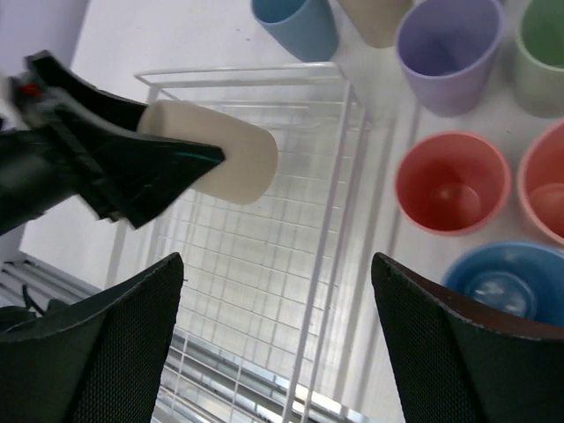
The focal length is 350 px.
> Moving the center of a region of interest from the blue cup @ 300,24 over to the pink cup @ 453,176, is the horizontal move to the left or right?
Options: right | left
right
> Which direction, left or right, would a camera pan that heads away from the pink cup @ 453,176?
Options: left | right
left
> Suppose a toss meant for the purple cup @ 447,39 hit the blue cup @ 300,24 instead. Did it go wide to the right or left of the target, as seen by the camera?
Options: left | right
left
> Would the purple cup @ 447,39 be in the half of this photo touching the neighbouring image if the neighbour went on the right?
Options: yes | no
yes
